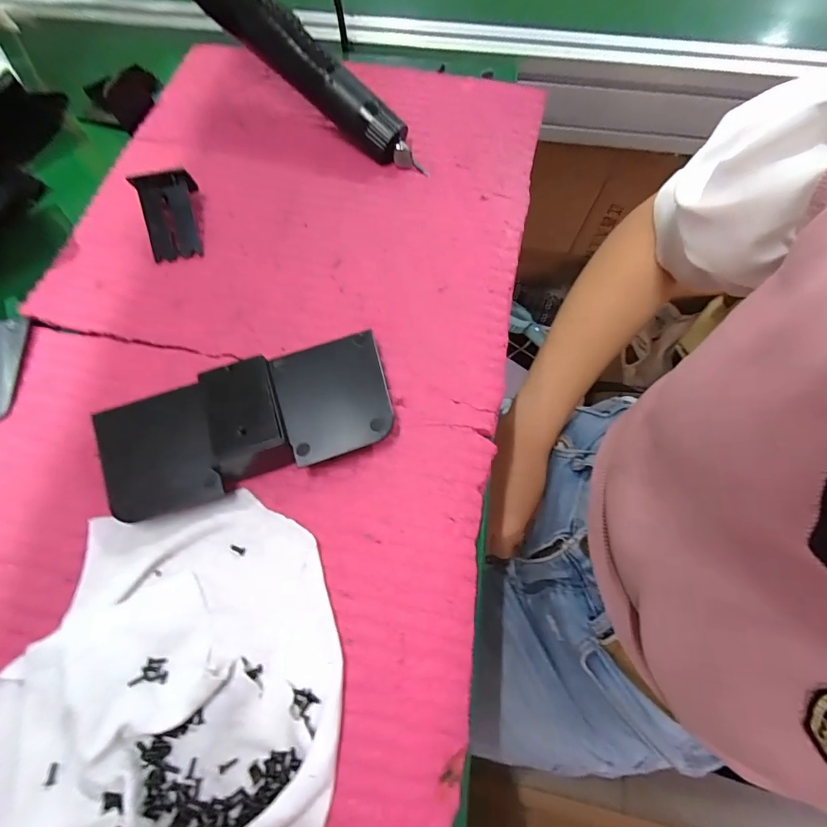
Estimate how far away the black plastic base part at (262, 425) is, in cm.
24.9
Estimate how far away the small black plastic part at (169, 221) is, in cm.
30.5
